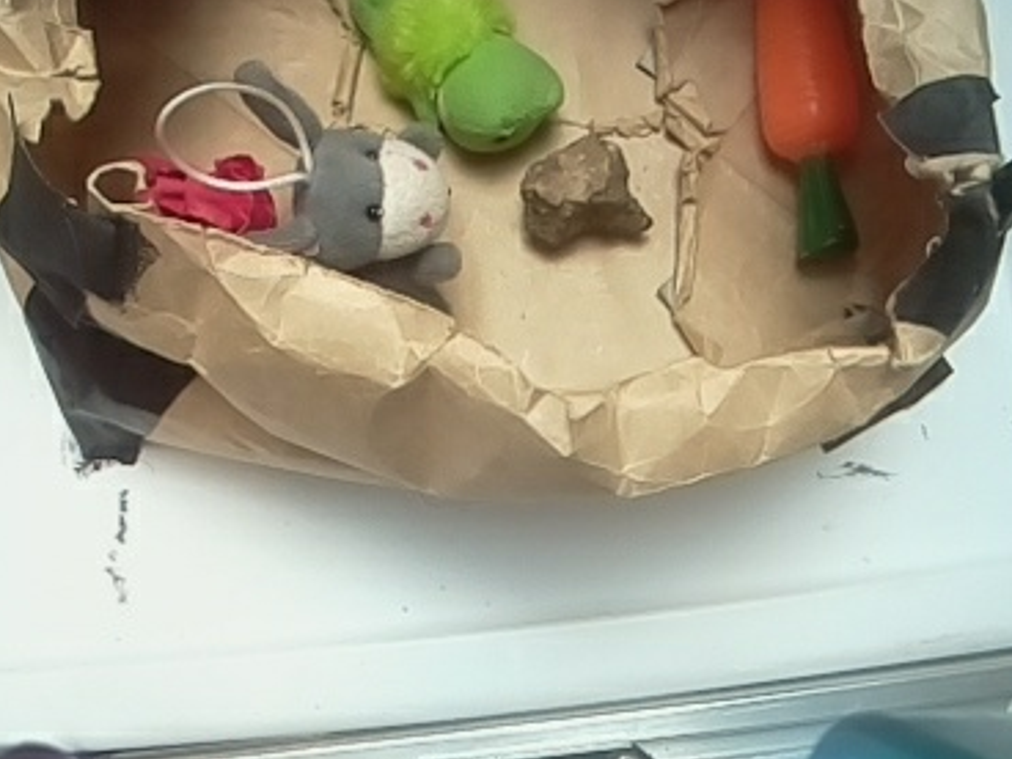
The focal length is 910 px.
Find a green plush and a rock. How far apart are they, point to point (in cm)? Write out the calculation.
Green plush: pixel (463, 56), depth ≈ 28.1 cm
Rock: pixel (581, 191), depth ≈ 27.5 cm
Gap across the image ≈ 5.7 cm
Depth gap = 28.1 − 27.5 = 0.6 cm
Total distance = √(gap across the image² + depth gap²) = √(5.7² + 0.6²) = 5.7 cm
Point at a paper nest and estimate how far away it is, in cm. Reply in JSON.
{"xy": [416, 375], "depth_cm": 17.7}
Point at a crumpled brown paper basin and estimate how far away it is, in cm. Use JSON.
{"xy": [499, 400], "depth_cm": 17.4}
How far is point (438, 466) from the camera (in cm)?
19.5
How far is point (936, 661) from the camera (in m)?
0.282
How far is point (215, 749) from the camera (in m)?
0.291
